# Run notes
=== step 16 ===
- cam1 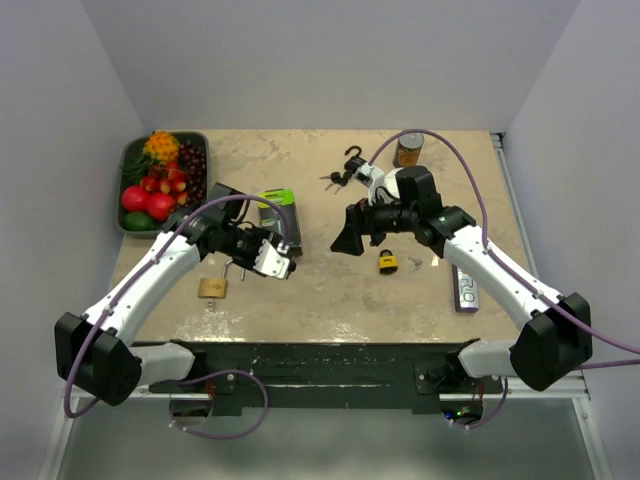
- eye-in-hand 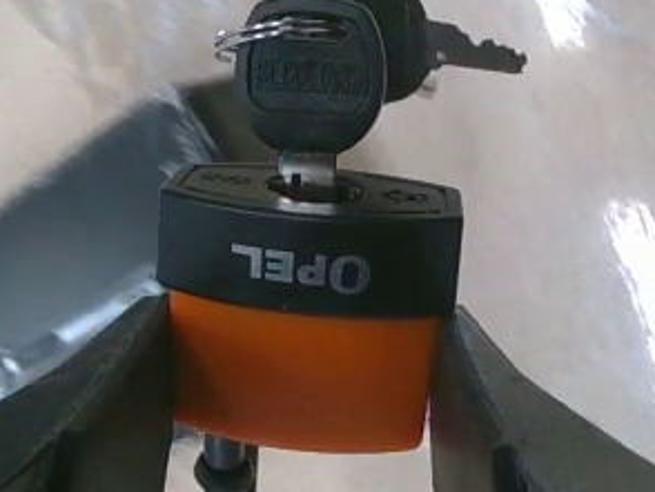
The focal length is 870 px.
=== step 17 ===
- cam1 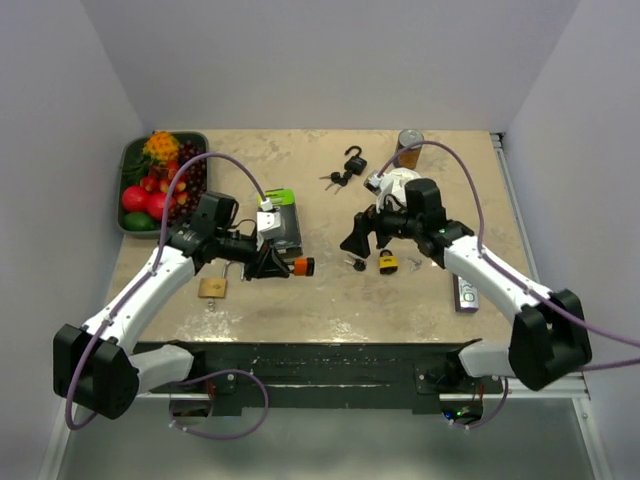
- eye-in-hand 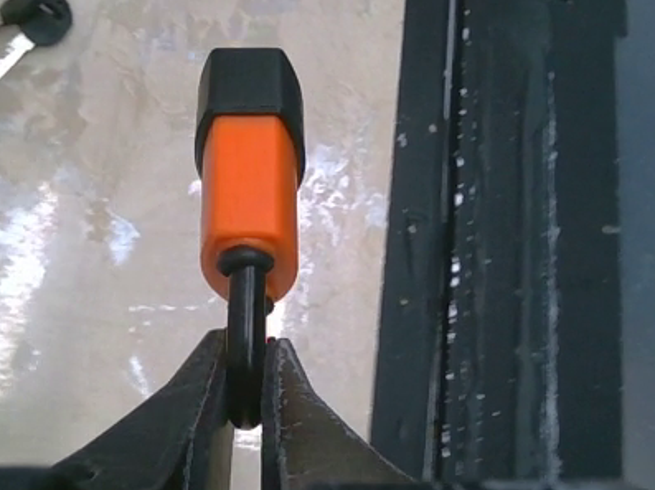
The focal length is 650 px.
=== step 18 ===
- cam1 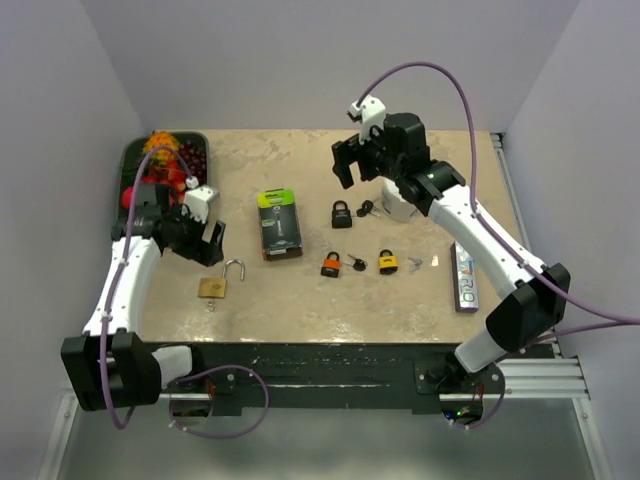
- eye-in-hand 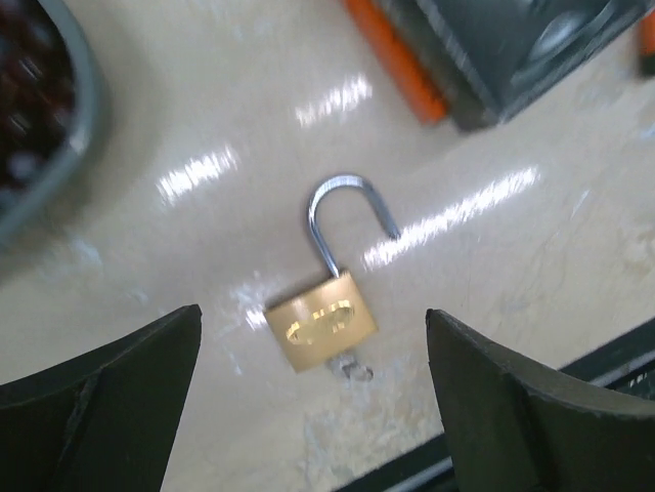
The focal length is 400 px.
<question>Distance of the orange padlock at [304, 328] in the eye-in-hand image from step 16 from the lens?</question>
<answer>0.128 metres</answer>
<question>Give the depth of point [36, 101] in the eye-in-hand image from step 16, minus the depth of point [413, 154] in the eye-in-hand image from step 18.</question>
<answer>0.090 metres</answer>
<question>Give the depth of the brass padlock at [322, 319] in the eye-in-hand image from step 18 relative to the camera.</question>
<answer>0.274 metres</answer>
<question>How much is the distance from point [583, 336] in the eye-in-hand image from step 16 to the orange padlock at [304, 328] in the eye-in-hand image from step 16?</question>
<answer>0.188 metres</answer>
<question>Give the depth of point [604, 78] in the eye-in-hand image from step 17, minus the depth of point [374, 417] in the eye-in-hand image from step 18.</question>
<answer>0.127 metres</answer>
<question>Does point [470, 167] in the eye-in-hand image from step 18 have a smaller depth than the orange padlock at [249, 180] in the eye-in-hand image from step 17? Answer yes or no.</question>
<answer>no</answer>
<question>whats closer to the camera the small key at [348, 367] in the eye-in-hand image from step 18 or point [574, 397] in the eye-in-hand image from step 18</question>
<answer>point [574, 397] in the eye-in-hand image from step 18</answer>
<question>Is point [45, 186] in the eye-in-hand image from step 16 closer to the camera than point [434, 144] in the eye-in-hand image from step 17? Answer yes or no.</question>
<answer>yes</answer>
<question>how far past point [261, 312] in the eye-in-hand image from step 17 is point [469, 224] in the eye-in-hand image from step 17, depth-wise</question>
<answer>0.259 metres</answer>
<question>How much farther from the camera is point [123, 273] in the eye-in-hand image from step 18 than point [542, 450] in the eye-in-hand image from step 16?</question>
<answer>0.186 metres</answer>
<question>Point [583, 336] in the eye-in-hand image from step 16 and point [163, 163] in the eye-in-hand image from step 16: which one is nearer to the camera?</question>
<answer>point [163, 163] in the eye-in-hand image from step 16</answer>
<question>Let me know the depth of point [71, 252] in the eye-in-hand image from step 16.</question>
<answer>0.276 metres</answer>
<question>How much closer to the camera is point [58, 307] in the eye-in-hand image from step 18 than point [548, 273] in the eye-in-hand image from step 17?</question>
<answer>0.113 metres</answer>
